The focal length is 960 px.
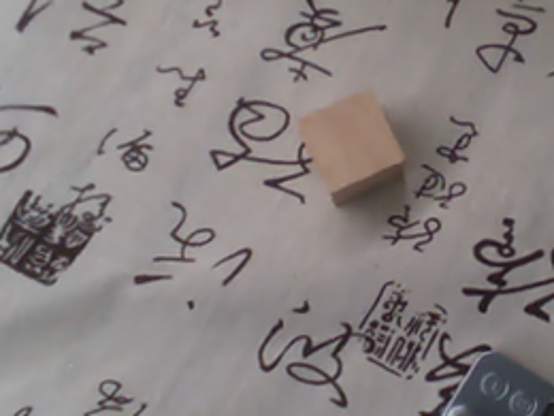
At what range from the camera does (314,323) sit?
365 millimetres

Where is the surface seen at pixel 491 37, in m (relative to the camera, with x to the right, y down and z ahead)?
(0.084, -0.067, 0.372)

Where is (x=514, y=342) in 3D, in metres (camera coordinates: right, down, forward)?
(0.090, 0.051, 0.356)

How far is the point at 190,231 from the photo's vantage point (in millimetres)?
375

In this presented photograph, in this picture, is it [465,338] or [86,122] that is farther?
[86,122]

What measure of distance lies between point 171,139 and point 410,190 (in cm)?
9.4

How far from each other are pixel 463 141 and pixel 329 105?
0.192ft

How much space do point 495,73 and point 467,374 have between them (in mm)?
118

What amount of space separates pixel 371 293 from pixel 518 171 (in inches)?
2.92

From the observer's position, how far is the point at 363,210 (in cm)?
36.9

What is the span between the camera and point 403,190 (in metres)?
0.369

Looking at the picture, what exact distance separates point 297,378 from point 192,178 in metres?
0.086

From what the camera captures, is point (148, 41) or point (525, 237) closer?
point (525, 237)

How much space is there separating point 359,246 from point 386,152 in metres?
0.043

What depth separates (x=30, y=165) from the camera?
38.6cm

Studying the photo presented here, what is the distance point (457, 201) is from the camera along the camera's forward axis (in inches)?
14.39

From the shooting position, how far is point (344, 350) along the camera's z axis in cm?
36.3

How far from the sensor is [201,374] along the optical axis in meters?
0.368

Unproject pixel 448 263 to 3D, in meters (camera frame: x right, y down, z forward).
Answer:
(0.065, 0.021, 0.361)

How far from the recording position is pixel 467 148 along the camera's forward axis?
0.369m
